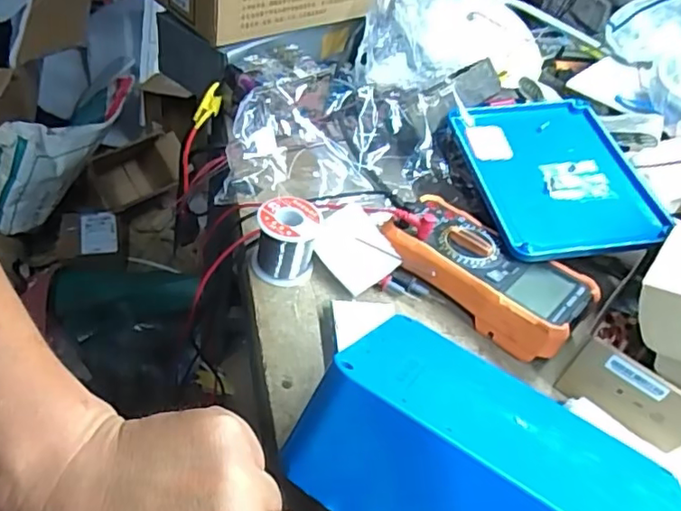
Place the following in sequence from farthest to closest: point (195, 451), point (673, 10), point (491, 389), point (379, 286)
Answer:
point (673, 10) → point (379, 286) → point (491, 389) → point (195, 451)

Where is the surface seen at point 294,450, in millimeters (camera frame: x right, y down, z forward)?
(-26, 104, 309)

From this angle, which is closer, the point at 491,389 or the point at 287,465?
the point at 287,465

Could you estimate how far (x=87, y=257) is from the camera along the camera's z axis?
1.29 m

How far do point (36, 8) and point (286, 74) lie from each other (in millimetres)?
1017

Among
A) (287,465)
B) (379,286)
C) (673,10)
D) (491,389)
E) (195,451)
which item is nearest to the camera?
(195,451)

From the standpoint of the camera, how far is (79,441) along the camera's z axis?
239 millimetres

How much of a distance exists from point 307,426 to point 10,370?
14.6cm

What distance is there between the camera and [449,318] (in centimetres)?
51.8

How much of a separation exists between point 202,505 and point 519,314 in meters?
0.32

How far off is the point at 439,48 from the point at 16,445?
707 mm

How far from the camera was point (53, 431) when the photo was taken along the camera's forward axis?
0.778 ft

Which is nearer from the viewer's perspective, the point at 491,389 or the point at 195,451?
the point at 195,451

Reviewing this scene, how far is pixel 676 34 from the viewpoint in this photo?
77.2 centimetres

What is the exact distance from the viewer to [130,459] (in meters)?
0.23

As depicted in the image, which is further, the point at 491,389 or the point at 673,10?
the point at 673,10

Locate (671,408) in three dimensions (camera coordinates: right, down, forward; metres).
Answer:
(0.224, 0.107, 0.431)

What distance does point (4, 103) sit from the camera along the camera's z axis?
1.19 meters

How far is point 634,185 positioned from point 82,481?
54.2 cm

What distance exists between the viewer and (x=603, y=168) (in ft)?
1.96

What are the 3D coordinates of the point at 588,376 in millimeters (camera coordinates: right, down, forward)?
(179, 91, 457)

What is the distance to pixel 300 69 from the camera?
0.65 metres

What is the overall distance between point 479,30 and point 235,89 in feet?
1.28
